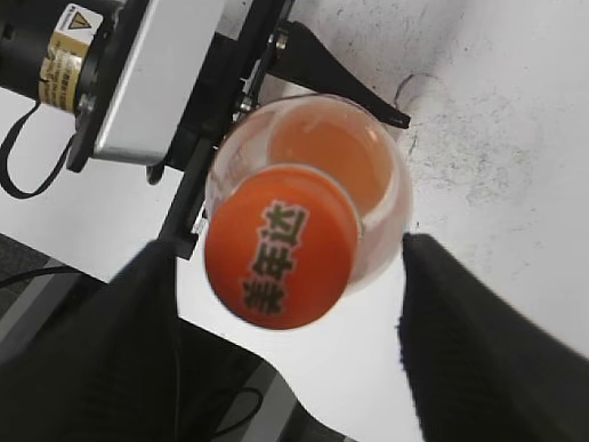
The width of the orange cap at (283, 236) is 30 mm.
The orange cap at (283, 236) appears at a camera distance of 102 mm.
